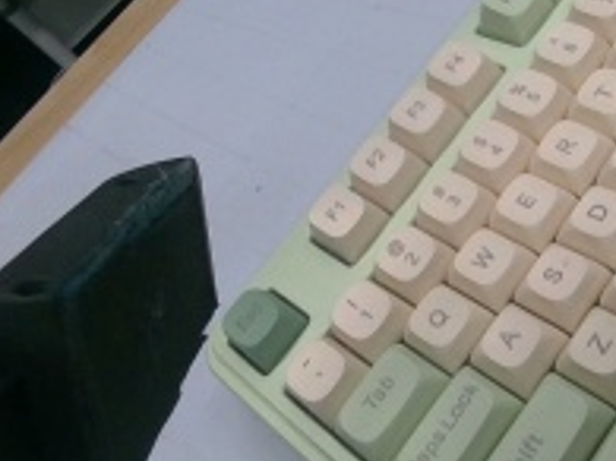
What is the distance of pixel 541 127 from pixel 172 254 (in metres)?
0.12

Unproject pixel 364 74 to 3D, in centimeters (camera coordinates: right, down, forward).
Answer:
(2.4, -6.5, 28.7)

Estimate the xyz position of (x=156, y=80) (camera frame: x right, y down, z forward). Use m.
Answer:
(-0.077, -0.078, 0.378)

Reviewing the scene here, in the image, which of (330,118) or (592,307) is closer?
(592,307)

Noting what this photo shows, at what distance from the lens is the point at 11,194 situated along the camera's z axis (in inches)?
15.49

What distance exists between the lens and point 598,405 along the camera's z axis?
0.14 metres

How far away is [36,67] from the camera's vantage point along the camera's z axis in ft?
5.36

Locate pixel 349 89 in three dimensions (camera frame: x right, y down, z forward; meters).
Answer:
(0.018, -0.058, 0.287)

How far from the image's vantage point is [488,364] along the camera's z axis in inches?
6.08

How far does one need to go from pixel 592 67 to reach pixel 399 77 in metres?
0.10

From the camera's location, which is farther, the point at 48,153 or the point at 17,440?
the point at 48,153

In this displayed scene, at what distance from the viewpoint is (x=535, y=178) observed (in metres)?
0.17

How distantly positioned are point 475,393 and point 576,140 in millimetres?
71

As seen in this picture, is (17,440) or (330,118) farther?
(330,118)

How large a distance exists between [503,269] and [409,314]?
0.090ft

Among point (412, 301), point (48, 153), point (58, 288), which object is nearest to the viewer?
point (58, 288)

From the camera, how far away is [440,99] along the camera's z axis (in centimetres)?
19.7

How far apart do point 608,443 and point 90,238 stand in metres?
0.10

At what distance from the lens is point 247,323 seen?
0.19m

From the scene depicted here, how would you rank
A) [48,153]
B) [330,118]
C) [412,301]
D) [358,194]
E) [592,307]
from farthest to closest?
1. [48,153]
2. [330,118]
3. [358,194]
4. [412,301]
5. [592,307]

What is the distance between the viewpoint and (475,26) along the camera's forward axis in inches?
8.55

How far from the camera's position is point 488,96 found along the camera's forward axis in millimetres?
199

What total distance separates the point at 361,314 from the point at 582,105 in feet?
0.26
